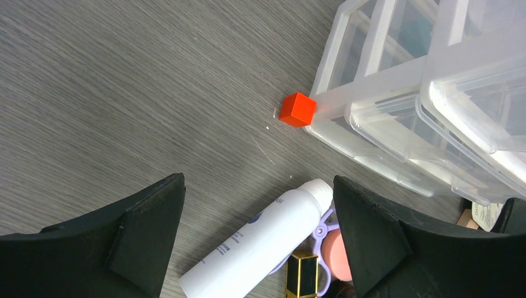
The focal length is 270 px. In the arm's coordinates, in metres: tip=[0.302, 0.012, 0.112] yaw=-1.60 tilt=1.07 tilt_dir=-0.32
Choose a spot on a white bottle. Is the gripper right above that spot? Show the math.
White bottle: pixel (236, 266)
Spot straight below the gripper: (208, 183)
Error right in the image ≈ 0.013 m
Error up in the image ≈ -0.064 m
Image right, in the arm's axes = (cos(yaw), sin(yaw)) = (cos(-1.60), sin(-1.60)) = (-0.029, -1.000)
Image up, in the arm's axes = (-sin(yaw), cos(yaw)) = (1.000, -0.029)
Move = error right × image right + error up × image up = 0.013 × (-0.029, -1.000) + (-0.064) × (1.000, -0.029) = (-0.064, -0.011) m
New position = tip + move = (0.302, 0.012) + (-0.064, -0.011) = (0.238, 0.001) m
Distance to move = √((-0.064)² + (-0.011)²) = 0.065 m
Lined up (within 0.02 m)? 0.065 ≥ 0.02, so no
